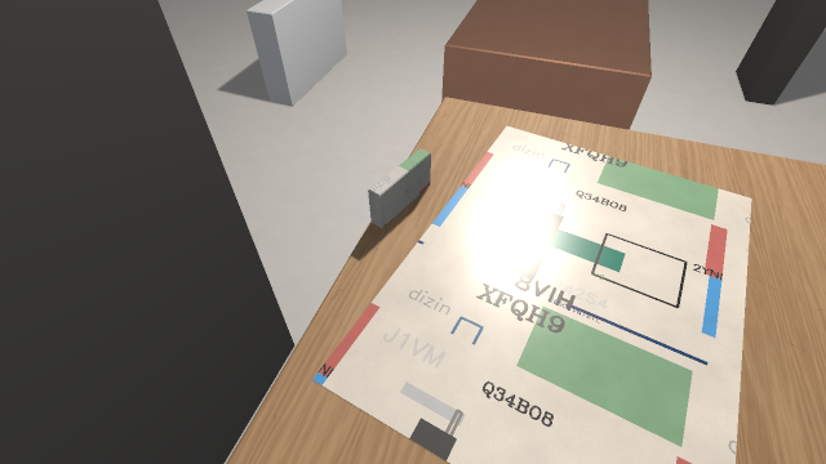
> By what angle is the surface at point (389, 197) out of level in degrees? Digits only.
89
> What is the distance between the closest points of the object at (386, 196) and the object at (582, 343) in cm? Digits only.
2.2
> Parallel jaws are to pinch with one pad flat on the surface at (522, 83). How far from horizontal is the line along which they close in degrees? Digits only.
0
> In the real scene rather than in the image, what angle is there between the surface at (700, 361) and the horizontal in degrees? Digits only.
0
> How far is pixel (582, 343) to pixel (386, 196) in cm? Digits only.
16.0
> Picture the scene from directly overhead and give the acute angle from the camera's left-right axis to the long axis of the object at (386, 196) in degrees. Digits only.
53
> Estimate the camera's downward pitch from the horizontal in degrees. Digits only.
47
